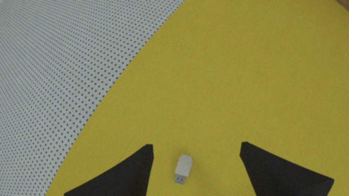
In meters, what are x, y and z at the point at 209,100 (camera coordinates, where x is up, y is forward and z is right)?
(-0.004, 0.241, 0.050)

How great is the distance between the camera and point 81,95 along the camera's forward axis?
110.9cm

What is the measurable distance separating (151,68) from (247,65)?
0.155 metres

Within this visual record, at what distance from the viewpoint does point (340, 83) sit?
25.1 cm

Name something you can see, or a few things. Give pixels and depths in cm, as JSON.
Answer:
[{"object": "plug", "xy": [183, 168], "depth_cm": 20.3}]

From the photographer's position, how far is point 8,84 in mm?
1165

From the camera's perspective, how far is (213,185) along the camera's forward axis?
20.1cm

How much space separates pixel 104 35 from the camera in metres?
1.294

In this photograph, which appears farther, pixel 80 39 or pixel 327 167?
pixel 80 39

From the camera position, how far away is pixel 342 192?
6.87 inches

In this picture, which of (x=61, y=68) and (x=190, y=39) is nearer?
(x=190, y=39)

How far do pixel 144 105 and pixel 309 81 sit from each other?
29.7cm

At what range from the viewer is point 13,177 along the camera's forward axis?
34.03 inches

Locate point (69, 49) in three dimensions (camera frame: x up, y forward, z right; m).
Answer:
(0.423, 1.261, -0.909)

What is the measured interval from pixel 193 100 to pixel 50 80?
54.96 inches

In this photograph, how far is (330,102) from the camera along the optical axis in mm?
237

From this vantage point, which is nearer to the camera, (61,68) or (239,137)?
(239,137)

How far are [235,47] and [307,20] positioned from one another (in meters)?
0.261
